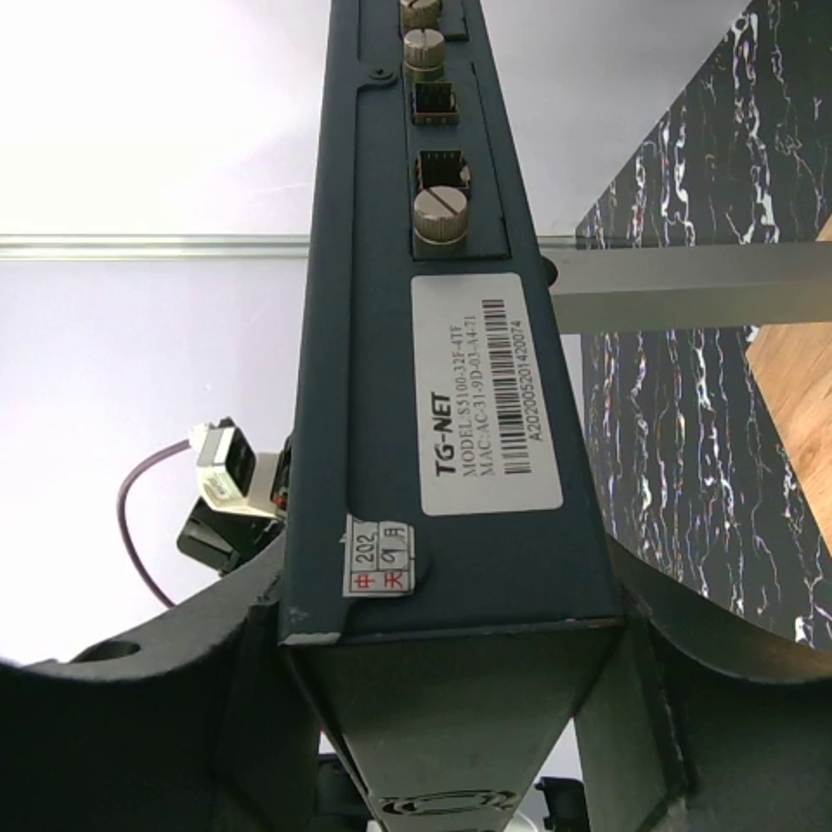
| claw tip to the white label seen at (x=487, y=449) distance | 0.051 metres |
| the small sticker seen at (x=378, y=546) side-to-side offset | 0.009 metres to the left |
